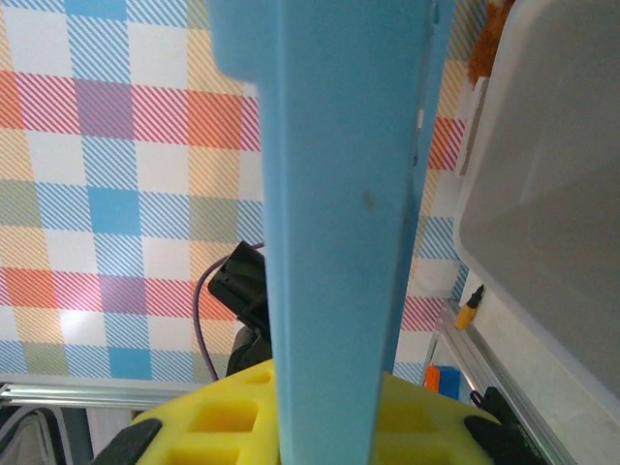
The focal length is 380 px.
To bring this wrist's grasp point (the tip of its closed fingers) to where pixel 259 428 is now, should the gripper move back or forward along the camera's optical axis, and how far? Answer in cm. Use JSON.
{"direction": "back", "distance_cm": 3.1}

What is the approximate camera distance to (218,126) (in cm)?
61.9

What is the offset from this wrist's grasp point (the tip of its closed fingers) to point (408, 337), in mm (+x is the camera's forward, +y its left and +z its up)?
(715, -217, -186)

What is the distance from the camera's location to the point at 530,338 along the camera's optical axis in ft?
1.67

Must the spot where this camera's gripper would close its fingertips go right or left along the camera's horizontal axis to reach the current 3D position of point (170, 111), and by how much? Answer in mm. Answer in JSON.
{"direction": "left", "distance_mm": 219}

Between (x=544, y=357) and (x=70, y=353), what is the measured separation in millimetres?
867

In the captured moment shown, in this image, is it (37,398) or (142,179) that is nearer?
(142,179)

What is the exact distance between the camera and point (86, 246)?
0.70 metres

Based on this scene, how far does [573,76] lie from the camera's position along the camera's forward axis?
32.5 centimetres

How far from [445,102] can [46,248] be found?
75.1cm

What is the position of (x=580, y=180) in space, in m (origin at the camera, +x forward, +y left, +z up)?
(0.361, -0.264, 0.051)

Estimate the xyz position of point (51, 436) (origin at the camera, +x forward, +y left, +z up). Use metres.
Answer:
(3.281, 2.207, -1.762)

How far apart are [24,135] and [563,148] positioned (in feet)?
2.46

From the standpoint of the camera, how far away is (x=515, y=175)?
35.9 cm

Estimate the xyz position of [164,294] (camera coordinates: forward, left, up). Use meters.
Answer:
(0.746, 0.278, -0.120)

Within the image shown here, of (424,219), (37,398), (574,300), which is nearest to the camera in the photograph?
(574,300)

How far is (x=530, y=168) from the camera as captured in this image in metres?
0.36

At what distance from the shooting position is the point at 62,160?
2.076 feet

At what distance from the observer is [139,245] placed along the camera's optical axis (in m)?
0.70

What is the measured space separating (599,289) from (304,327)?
1.104 feet

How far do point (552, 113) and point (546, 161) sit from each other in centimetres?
4.3

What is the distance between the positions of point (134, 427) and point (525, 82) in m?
0.38

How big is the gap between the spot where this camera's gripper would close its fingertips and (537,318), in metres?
0.23

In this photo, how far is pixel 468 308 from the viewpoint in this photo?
64.9 cm

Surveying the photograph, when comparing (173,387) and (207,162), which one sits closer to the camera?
(207,162)

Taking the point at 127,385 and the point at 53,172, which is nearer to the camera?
the point at 53,172

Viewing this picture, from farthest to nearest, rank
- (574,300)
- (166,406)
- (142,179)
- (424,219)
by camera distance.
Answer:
(424,219), (142,179), (574,300), (166,406)
